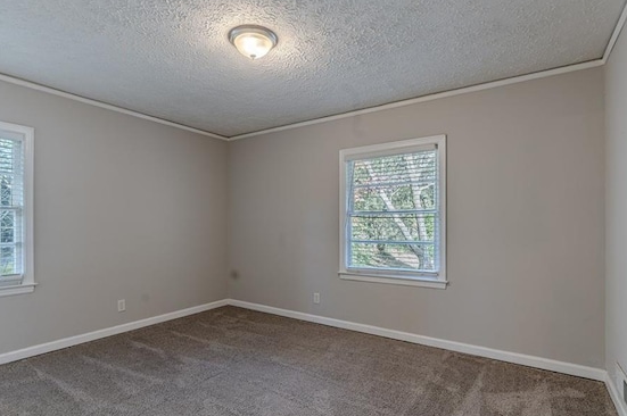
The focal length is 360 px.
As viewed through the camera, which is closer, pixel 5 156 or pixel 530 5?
pixel 530 5

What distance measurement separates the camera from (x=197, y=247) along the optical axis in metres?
4.93

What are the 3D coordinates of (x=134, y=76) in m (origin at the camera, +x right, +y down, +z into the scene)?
(-1.61, -1.18, 3.20)

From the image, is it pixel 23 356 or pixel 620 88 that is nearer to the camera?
pixel 620 88

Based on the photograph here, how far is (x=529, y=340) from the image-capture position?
320cm

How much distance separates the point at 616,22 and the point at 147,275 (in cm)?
484

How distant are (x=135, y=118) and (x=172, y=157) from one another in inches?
25.1

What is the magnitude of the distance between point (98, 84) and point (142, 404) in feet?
9.28

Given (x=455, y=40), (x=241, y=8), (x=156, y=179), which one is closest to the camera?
(x=241, y=8)

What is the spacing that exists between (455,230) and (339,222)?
1.32 meters

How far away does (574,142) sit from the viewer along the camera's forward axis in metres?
3.06

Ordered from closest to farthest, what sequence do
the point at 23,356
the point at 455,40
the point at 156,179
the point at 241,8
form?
the point at 241,8 → the point at 455,40 → the point at 23,356 → the point at 156,179

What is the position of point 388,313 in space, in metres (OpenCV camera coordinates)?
(0.81, 1.15, 3.95)

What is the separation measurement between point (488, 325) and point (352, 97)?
2.60 metres

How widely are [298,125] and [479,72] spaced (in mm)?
2237

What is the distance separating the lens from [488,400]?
2558mm

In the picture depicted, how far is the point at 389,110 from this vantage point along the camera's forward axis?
13.2 ft

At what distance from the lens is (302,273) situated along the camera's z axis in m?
4.63

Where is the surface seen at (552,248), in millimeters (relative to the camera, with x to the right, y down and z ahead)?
(2015, 344, 3119)

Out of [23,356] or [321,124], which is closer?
[23,356]

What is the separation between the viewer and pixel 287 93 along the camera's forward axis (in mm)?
3672

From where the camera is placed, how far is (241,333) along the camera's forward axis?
4008 mm

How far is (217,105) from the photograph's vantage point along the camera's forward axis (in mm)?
3989
